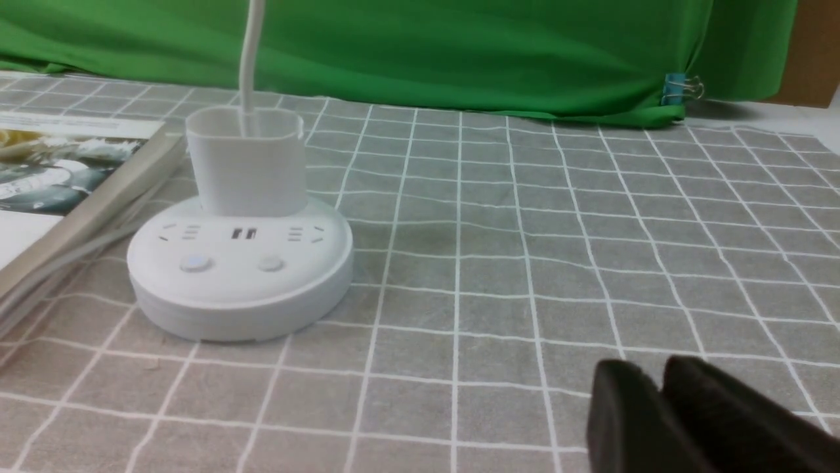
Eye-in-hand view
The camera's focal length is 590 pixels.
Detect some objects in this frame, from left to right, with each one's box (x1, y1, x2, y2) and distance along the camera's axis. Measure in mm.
green cloth: [0, 0, 721, 127], 614 mm
magazine: [0, 112, 185, 299], 403 mm
white round power strip: [127, 197, 353, 342], 341 mm
white plug adapter: [127, 0, 353, 342], 358 mm
binder clip: [661, 73, 705, 106], 622 mm

